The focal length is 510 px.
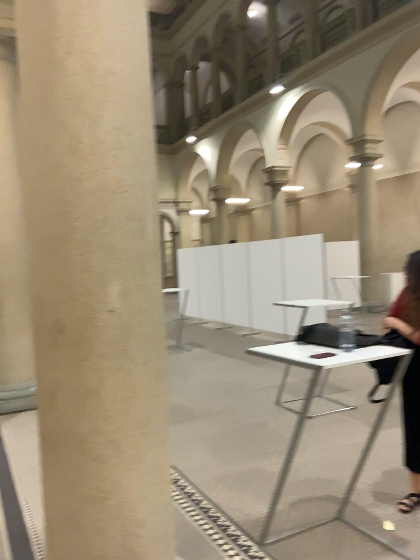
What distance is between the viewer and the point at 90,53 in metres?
1.84

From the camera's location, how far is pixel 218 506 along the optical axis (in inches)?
126

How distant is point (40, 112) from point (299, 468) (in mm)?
3015

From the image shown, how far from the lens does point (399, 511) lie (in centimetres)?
307

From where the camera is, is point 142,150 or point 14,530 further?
point 14,530

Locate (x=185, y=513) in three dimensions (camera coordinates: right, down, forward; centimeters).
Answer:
(-15, 142, 307)

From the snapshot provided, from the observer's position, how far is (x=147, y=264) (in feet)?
6.16

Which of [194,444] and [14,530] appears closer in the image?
[14,530]

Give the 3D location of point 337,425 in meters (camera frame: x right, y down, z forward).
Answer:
(1.16, 1.33, 4.63)

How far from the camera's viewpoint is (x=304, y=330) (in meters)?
2.91

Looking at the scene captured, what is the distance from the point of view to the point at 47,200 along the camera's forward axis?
6.11 ft

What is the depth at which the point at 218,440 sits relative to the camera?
14.4ft

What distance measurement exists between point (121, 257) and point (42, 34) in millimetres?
866

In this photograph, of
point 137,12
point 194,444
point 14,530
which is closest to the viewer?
point 137,12

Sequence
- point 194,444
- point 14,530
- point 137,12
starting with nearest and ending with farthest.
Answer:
1. point 137,12
2. point 14,530
3. point 194,444

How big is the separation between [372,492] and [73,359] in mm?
2380

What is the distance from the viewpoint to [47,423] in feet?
6.18

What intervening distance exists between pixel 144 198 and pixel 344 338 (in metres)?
1.48

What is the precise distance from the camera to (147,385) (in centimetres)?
193

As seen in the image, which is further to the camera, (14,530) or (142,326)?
(14,530)

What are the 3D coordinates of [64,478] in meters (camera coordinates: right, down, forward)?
(-0.54, 0.74, 1.88)

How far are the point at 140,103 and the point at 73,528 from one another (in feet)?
5.27

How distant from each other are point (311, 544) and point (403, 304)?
1447 mm
